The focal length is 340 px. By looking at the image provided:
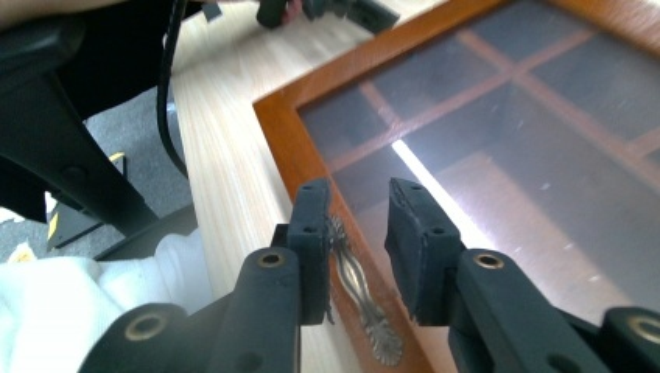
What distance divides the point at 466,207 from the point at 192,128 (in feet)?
0.816

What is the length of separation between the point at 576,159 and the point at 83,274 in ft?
1.279

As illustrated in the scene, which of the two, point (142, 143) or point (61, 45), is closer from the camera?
point (61, 45)

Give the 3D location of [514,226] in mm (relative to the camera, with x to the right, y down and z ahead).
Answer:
(99, 22, 181)

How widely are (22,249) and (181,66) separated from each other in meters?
1.529

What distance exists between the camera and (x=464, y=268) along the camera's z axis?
0.069 meters

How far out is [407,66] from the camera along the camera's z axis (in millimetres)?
231

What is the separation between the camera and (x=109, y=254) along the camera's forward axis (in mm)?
457

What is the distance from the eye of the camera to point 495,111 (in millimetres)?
214

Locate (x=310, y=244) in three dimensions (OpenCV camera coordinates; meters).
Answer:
(-0.004, 0.013, 0.076)

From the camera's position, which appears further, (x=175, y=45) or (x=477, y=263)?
(x=175, y=45)

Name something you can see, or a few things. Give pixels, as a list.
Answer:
- ornate metal handle (354, 289)

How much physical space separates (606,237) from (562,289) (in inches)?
1.42

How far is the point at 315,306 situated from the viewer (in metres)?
0.080

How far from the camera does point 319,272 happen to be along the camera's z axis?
7.8 centimetres

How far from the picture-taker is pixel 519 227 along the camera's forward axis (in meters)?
0.180

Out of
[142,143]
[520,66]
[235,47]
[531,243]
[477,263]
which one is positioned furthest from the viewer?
[142,143]

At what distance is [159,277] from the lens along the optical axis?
316 millimetres
